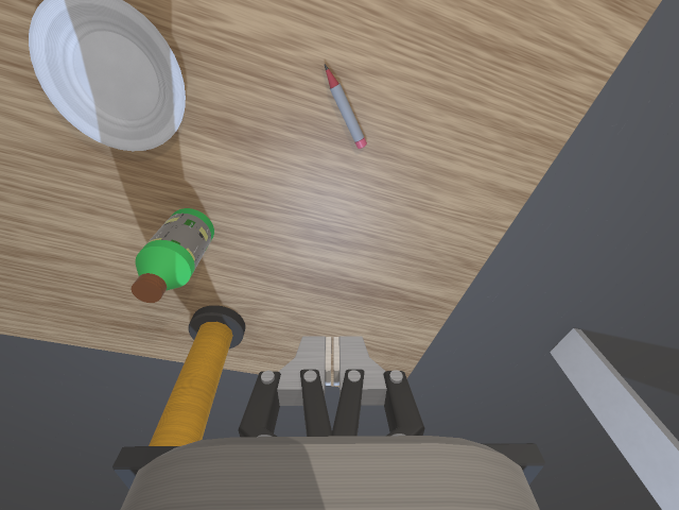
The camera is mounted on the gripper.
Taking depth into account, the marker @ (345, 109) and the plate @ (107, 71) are 254 millimeters apart.
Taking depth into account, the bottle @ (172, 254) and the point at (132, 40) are 219 millimeters apart.
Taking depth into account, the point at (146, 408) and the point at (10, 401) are 707 millimeters apart.
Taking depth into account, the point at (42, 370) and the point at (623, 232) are 2735 millimeters apart.
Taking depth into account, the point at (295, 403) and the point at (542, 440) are 2791 millimeters apart.
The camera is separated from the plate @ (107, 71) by 341 millimeters.
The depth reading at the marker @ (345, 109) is 362 millimeters.
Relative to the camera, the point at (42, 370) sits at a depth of 1631 millimeters.
